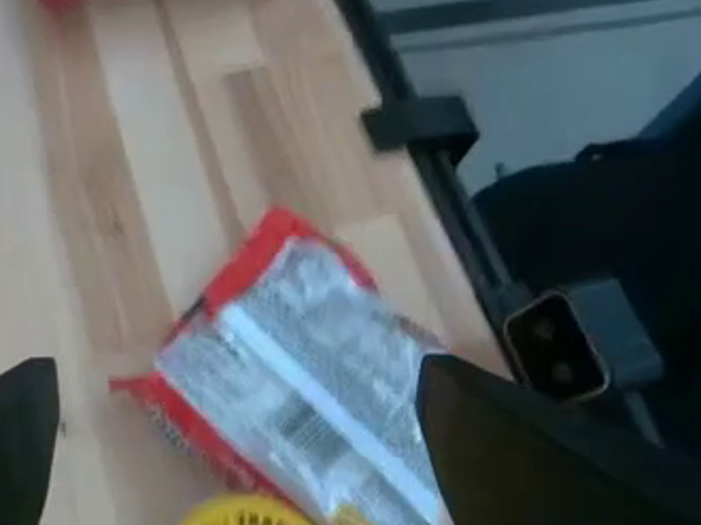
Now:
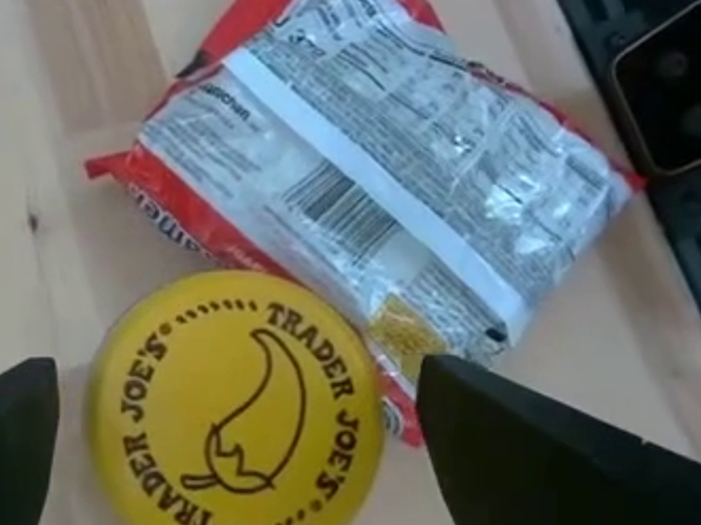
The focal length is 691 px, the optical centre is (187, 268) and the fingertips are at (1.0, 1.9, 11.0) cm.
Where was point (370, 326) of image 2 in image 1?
[328, 523]
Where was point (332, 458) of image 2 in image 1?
out of view
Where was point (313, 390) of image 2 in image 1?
out of view
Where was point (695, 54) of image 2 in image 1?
[556, 326]
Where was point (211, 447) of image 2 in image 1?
out of view
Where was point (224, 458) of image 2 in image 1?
out of view
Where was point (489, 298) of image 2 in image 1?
[418, 505]
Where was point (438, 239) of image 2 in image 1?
[379, 457]
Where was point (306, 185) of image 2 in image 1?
[281, 411]
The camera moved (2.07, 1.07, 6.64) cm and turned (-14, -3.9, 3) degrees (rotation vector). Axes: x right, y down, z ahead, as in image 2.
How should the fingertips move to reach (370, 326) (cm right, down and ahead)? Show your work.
Same point in image 1: (328, 523)
Lens distortion: small, but there's too little parallax to triangulate reliably
Estimated depth ≈ 18.6 cm
Right of the camera = (x - centre x) · depth / focal length = (370 - 187) · 18.6 / 691 = 4.9 cm
Down from the camera = (y - centre y) · depth / focal length = (326 - 268) · 18.6 / 691 = 1.6 cm
From the fingertips = (right, down, depth) - fingertips = (4.9, 1.6, 18.6) - (1.0, 1.9, 11.0) = (3.9, -0.3, 7.6) cm
Is that point where the fingertips would close? no
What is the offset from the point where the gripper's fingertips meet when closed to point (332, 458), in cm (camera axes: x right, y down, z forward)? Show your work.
Same point in image 1: out of view, so can't triangulate
Estimated depth ≈ 10.7 cm
Right of the camera = (x - centre x) · depth / focal length = (332 - 187) · 10.7 / 691 = 2.2 cm
Down from the camera = (y - centre y) · depth / focal length = (458 - 268) · 10.7 / 691 = 2.9 cm
From the fingertips = (right, down, depth) - fingertips = (2.2, 2.9, 10.7) - (1.0, 1.9, 11.0) = (1.2, 1.0, -0.3) cm
Is that point where the fingertips would close? yes
